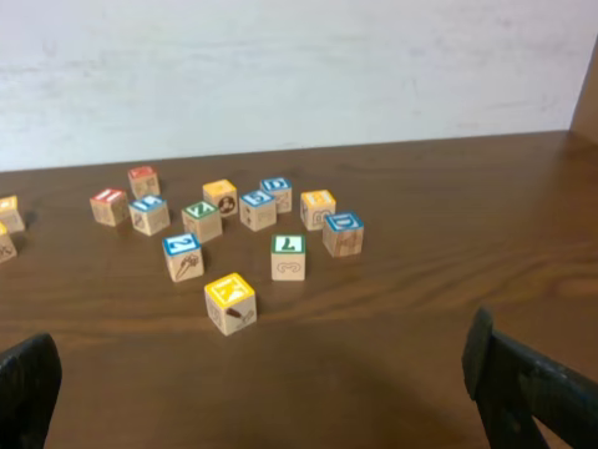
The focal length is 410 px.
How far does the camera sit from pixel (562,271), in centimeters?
About 38.5 cm
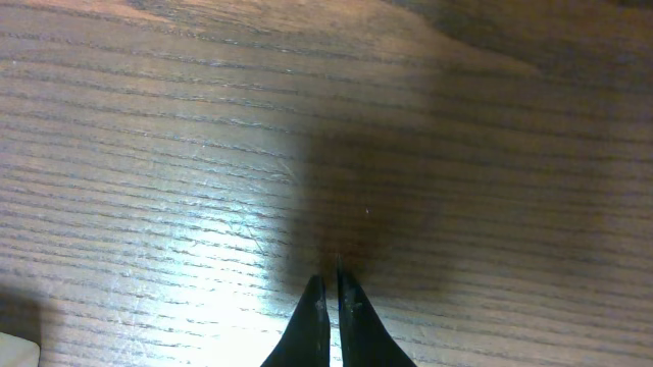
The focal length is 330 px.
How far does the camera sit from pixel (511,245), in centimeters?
About 9.6 cm
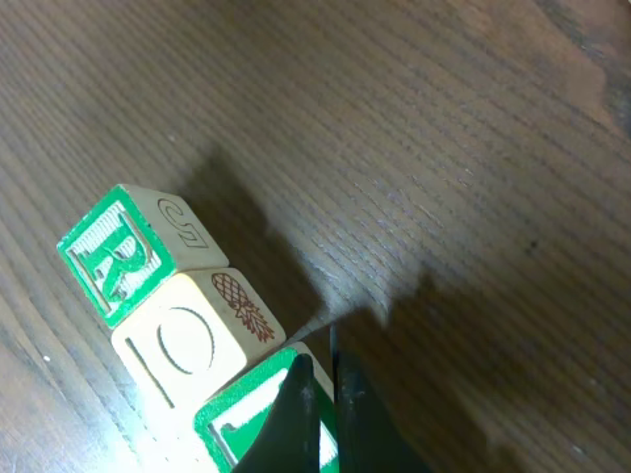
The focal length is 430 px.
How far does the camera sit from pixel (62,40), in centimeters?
About 16.0 cm
